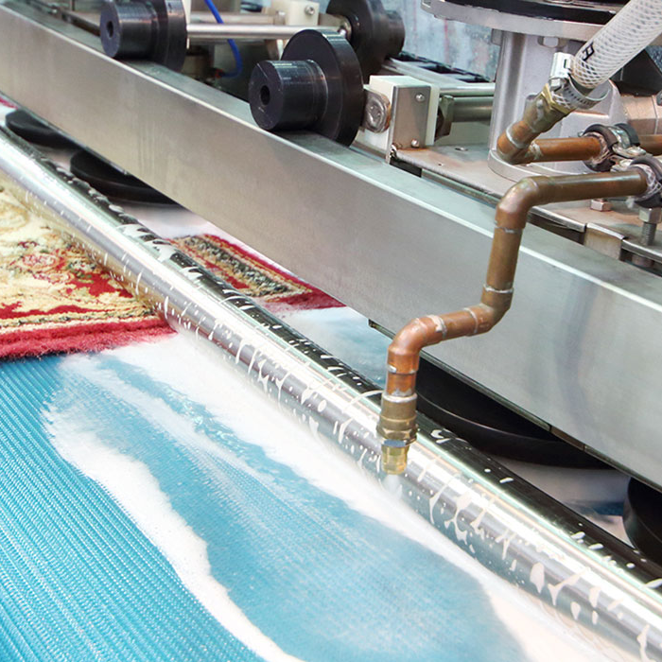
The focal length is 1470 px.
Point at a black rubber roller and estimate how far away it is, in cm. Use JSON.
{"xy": [310, 88], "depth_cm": 170.7}
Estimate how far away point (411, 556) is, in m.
1.376
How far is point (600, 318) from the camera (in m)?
1.270
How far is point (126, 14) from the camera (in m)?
2.165
